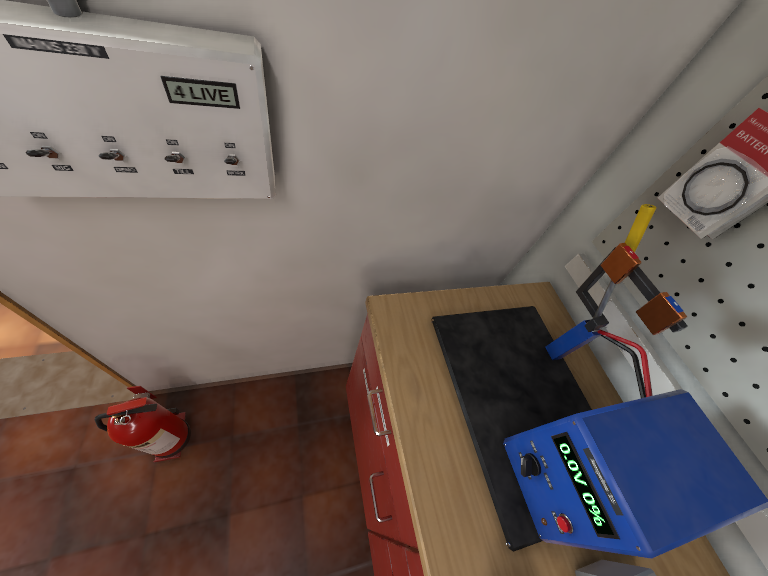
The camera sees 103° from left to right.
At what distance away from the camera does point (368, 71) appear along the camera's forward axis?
1.709 feet

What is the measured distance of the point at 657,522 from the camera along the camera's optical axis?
417 millimetres

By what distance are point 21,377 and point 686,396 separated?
223.5 centimetres

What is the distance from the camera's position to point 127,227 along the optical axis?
26.34 inches

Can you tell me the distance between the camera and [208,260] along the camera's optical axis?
802 millimetres

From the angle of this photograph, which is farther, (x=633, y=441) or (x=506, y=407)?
(x=506, y=407)

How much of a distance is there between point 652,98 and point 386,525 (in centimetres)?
123.9

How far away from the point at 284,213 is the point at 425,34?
1.462 feet

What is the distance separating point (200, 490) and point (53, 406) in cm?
72.2

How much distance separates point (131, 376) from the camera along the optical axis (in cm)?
123.7

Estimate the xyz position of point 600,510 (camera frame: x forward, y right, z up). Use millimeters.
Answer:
(451, 316, -325)

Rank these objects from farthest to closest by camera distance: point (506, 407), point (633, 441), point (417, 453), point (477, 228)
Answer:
point (477, 228), point (506, 407), point (417, 453), point (633, 441)

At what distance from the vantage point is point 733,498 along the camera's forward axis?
45.6 cm

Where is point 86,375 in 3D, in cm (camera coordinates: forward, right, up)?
(137.5, -132.3, -38.9)

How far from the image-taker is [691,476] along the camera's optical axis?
0.46 m

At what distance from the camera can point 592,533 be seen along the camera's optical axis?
470mm

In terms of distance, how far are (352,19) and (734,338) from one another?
2.860ft

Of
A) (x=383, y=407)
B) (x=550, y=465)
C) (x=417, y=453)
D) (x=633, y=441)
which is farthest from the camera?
(x=383, y=407)

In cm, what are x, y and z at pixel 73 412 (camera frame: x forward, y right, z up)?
(129.1, -129.6, -52.0)

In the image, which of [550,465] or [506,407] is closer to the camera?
[550,465]

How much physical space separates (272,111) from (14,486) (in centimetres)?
166.1

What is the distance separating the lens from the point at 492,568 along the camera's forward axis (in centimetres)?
55.9

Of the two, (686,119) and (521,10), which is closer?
(521,10)
